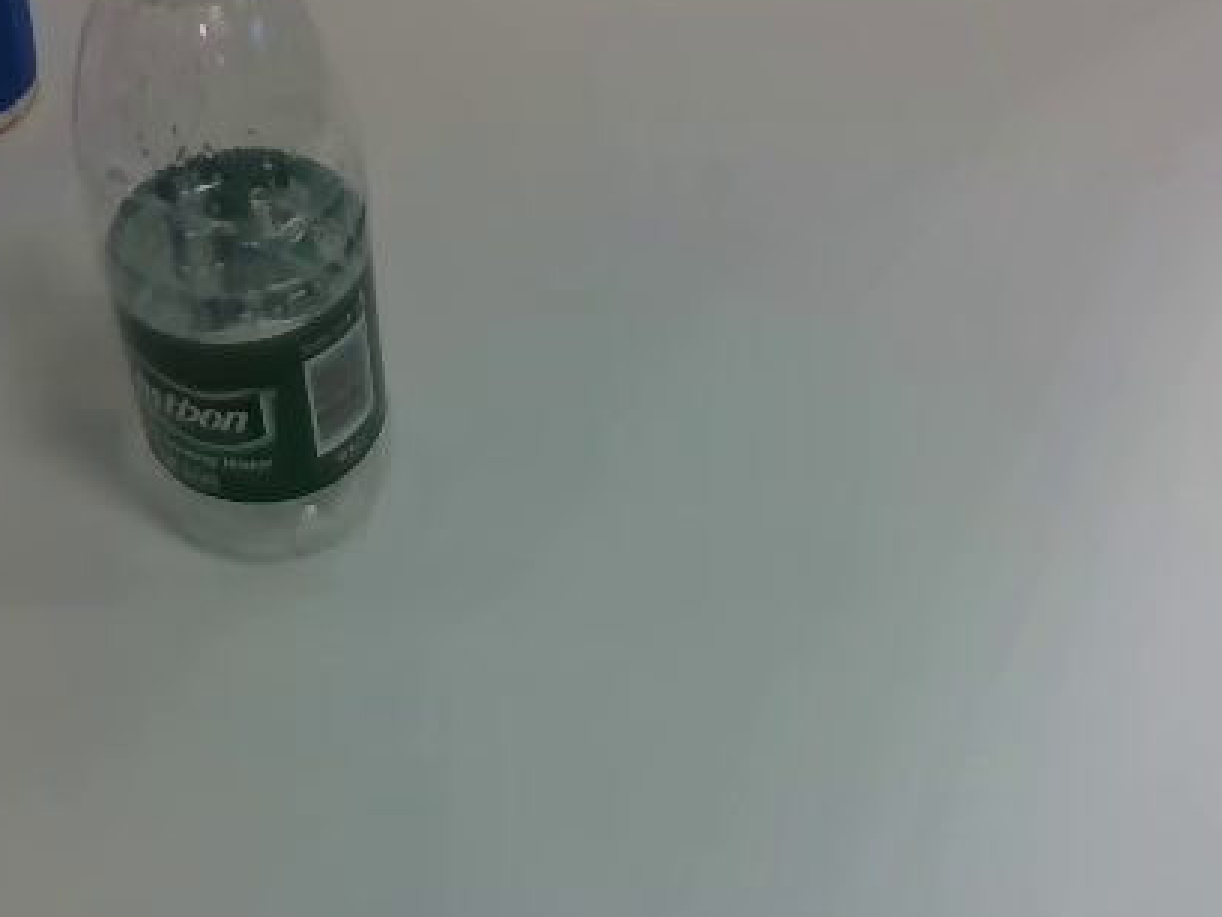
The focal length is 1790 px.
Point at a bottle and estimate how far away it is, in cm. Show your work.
Position in the image: (219, 168)
Endpoints: (105, 262), (365, 206)
Size in the image = √((365 − 105)² + (262 − 206)²) = 266 px
Physical size ≈ 5.6 cm
Depth = focal length × physical size / size in the image = 1790 × 5.6 / 266 = 37.7 cm
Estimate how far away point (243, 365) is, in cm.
38.8
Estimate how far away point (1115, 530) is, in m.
0.46
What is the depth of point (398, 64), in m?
0.57
